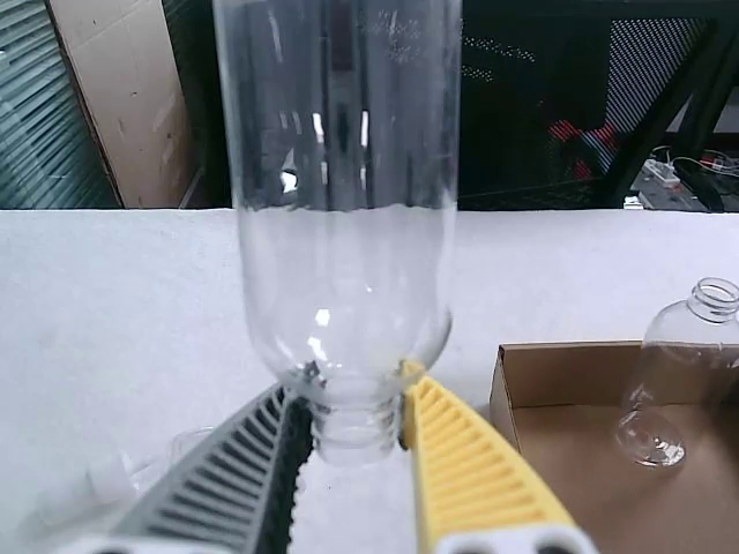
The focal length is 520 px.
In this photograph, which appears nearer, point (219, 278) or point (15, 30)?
point (219, 278)

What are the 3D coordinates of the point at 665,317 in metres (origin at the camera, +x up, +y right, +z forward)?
(-0.020, 0.146, 0.260)

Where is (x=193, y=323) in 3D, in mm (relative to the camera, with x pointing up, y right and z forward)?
(-34, -134, 396)

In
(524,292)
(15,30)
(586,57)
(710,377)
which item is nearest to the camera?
(710,377)

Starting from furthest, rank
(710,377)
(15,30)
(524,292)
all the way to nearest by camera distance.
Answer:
(15,30) > (524,292) > (710,377)

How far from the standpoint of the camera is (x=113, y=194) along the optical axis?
127.2 cm

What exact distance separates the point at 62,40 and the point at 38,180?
28.8 cm

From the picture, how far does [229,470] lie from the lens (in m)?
0.092

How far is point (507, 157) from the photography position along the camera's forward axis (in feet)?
2.206

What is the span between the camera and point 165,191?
5.016 feet

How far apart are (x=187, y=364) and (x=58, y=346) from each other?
0.323 feet

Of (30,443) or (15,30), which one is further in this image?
(15,30)

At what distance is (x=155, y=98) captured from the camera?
145.4 centimetres

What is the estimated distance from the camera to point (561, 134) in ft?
2.148

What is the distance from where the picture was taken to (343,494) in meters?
0.288

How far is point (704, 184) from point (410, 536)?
7.341 feet

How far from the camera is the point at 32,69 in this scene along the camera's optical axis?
983mm

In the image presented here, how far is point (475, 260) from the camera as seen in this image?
0.461 m

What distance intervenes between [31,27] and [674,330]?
1168 mm

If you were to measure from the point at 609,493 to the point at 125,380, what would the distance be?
0.307m

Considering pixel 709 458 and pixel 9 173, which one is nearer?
pixel 709 458

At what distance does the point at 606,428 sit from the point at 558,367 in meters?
0.049

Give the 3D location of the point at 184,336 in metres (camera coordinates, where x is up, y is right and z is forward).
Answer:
(-0.043, -0.138, 0.386)
